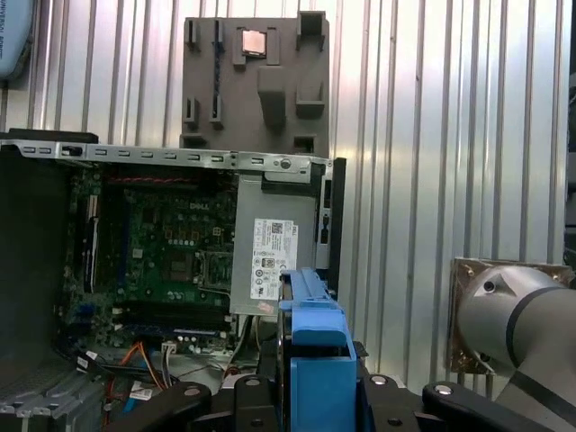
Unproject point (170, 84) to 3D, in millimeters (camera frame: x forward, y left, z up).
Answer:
(512, 167, 198)

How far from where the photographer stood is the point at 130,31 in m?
0.517

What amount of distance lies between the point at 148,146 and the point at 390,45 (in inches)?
14.88

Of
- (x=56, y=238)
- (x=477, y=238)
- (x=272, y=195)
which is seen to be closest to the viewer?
(x=272, y=195)

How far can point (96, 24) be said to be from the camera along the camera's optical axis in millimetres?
516

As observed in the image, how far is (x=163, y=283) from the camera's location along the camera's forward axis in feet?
1.595

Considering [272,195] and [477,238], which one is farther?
[477,238]

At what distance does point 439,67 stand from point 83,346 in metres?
0.633

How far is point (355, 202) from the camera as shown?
1.673 feet

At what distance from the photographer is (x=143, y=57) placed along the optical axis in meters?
0.515

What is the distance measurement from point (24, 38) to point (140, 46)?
0.150 m

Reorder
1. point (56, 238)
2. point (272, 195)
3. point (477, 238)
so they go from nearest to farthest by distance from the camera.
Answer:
point (272, 195) → point (56, 238) → point (477, 238)

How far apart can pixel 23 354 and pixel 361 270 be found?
0.432m

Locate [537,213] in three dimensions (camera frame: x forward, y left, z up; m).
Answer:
(0.506, -0.360, 0.011)

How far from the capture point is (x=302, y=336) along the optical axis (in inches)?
4.68

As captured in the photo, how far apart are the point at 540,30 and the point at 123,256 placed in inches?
26.60

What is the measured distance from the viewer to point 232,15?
20.27 inches

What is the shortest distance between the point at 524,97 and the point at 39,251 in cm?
68.7

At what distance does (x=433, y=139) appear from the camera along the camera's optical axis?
20.03 inches

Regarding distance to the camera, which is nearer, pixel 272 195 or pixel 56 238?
pixel 272 195

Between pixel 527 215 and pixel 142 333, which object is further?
pixel 527 215

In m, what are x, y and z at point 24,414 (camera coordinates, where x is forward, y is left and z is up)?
(0.341, 0.253, -0.187)

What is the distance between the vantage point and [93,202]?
1.573 feet
